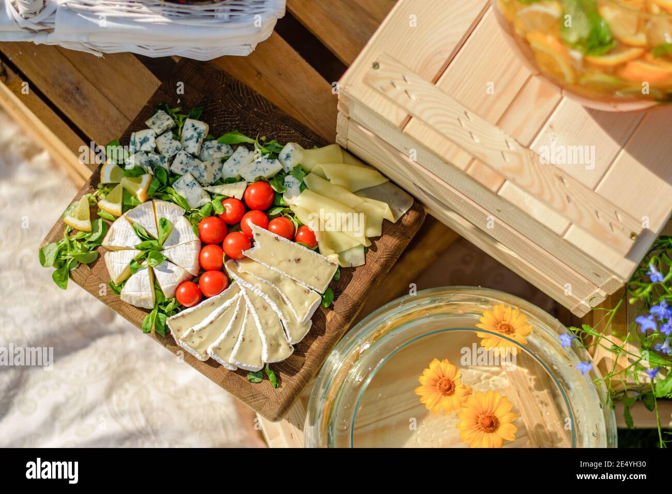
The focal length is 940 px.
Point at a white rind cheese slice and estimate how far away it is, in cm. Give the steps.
Location: (291, 259)
Edges: (255, 241), (330, 278)
Size in pixels = sqrt((330 - 255)^2 + (278 - 241)^2) = 84 px
Real size: about 9.4 cm
Distance from the camera = focal length * real size / size in pixels = 940 * 9.4 / 84 = 105.2 cm
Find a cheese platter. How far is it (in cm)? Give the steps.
Location: (234, 235)
Edges: (102, 165), (360, 302)
Size in pixels = sqrt((360 - 102)^2 + (302 - 165)^2) = 292 px
Real size: about 32.9 cm
Distance from the camera = focal length * real size / size in pixels = 940 * 32.9 / 292 = 105.9 cm
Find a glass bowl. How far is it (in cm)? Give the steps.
Location: (468, 397)
Edges: (318, 378), (602, 384)
Size in pixels = sqrt((602 - 318)^2 + (384 - 378)^2) = 284 px
Real size: about 32.4 cm
Distance from the camera = focal length * real size / size in pixels = 940 * 32.4 / 284 = 107.2 cm
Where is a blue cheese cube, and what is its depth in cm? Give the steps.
Location: (261, 169)
Edges: (241, 174), (281, 163)
Size in pixels = sqrt((281 - 241)^2 + (174 - 163)^2) = 41 px
Real size: about 4.7 cm
Distance from the camera = focal length * real size / size in pixels = 940 * 4.7 / 41 = 107.8 cm
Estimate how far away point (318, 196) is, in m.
1.041
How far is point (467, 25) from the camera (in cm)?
86.0
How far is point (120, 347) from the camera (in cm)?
117.0
